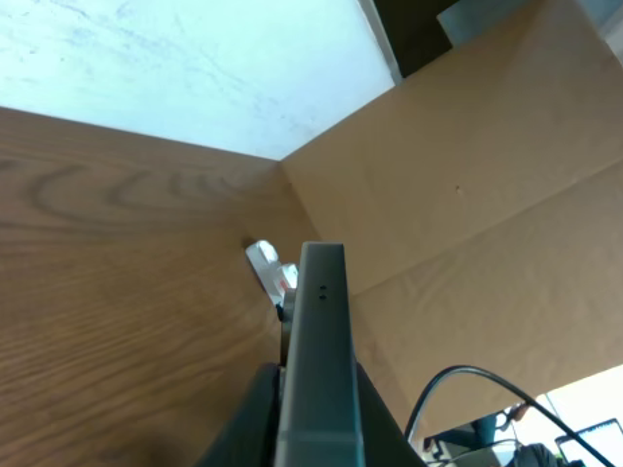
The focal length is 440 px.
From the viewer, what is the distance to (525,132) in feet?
3.15

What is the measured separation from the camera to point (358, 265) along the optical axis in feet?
3.72

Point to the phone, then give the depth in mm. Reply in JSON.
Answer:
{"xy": [264, 267], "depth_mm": 739}

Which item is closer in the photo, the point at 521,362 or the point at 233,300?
the point at 233,300

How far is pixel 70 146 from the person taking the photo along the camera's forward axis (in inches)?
19.77

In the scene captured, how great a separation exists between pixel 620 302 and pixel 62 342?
3.430ft

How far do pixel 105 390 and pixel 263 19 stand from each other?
44.9 centimetres

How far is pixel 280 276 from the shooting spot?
0.72m

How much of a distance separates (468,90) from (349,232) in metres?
0.44

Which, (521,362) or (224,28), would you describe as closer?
(224,28)

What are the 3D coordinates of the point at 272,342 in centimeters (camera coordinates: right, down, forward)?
(-6.0, 16.8, 67.6)

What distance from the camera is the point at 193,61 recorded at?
54.7cm

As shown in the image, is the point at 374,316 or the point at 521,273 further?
the point at 374,316

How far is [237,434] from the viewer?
0.06 meters

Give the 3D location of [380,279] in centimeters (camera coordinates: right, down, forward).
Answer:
(17.4, 11.6, 111.6)

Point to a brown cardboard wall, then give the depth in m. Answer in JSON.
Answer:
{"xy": [511, 164], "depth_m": 0.979}

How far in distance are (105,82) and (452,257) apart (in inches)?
32.61

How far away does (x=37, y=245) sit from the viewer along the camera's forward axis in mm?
396

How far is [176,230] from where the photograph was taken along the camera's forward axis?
1.980 feet
